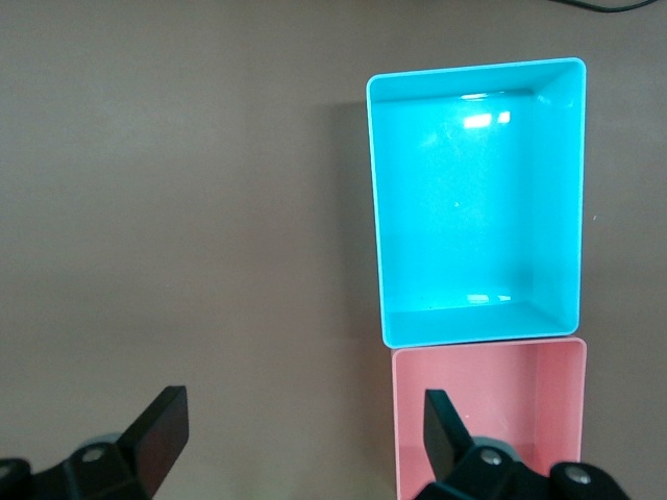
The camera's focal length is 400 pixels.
Query: Suppose the pink bin at x=515, y=393 gets nudged to the right in the picture; would it end up more centred?
Result: No.
Query: To drag the pink bin at x=515, y=393 away from the centre of the photo, which way should it be pulled, right or left?
Result: Right.
